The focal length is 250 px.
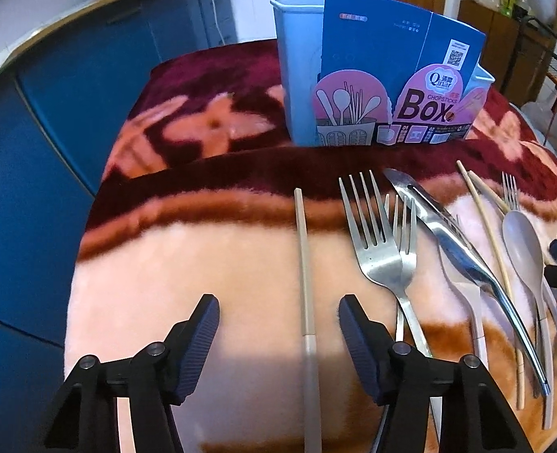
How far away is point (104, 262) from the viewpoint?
143mm

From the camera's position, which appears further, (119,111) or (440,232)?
(119,111)

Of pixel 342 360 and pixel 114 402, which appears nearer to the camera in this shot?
pixel 114 402

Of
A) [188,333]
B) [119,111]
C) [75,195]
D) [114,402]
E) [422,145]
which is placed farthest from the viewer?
[119,111]

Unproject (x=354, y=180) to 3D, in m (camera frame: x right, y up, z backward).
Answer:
(0.050, 0.030, -0.159)

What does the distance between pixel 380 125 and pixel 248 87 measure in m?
0.16

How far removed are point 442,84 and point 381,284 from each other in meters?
0.14

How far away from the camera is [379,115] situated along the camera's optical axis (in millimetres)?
152

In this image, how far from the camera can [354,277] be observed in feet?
0.41

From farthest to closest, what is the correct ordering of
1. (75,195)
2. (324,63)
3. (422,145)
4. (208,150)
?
(75,195)
(208,150)
(422,145)
(324,63)

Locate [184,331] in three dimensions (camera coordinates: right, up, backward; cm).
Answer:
(-3.6, -4.0, -8.4)

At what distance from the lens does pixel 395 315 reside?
0.11 m

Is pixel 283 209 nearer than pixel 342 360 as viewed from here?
No

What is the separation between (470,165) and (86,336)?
319 mm

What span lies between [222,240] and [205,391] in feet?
0.28

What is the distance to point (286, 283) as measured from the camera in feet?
0.42

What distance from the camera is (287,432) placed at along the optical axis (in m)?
0.09

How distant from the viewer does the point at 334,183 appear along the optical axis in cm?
15.9

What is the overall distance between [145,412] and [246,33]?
1.62m

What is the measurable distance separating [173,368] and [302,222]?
0.331 feet

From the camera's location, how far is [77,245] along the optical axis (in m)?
0.47

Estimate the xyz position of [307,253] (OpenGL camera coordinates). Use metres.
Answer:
(0.015, -0.015, -0.133)

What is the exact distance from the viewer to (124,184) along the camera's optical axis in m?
0.18
